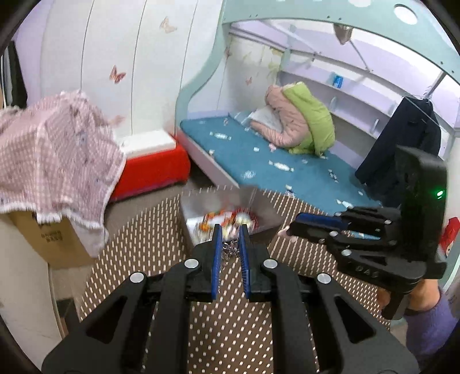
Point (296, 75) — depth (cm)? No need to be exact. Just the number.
152

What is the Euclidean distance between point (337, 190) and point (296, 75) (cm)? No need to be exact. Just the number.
131

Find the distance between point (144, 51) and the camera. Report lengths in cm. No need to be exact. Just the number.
87

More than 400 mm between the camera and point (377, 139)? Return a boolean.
True

